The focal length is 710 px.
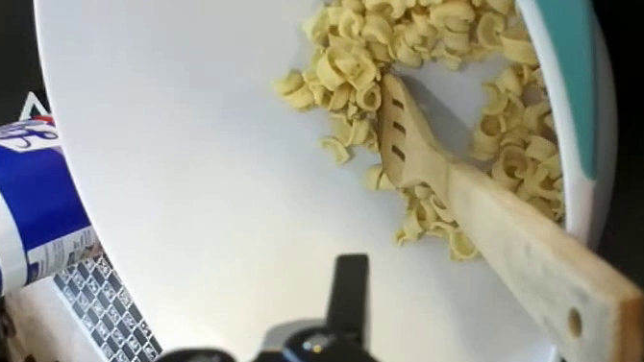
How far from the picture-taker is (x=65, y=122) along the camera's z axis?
0.369m

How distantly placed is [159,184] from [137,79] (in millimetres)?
56

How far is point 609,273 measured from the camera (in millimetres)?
142

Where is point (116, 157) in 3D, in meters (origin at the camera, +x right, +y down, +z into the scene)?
(-0.105, -0.011, 0.383)

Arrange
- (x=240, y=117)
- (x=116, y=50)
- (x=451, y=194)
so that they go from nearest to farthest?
(x=451, y=194) < (x=116, y=50) < (x=240, y=117)

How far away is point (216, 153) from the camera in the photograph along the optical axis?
40.1 centimetres

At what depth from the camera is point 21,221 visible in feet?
1.540

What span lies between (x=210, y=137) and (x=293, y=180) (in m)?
0.051

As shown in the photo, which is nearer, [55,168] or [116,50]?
[116,50]

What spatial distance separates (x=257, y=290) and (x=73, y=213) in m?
0.167

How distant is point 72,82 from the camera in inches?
14.28

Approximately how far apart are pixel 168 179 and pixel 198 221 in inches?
1.08

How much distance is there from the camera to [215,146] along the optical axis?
15.80 inches

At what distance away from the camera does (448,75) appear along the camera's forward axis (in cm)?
37.1

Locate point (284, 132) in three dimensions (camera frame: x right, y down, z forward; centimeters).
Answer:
(-2.1, -2.8, 41.4)

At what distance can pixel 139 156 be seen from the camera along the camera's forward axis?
1.270 feet

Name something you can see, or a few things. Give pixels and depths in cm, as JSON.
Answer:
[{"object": "wooden slotted spatula", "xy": [550, 270], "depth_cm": 16.1}, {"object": "white bowl", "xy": [192, 69], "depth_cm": 38.6}]

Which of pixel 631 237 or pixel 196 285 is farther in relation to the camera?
pixel 196 285
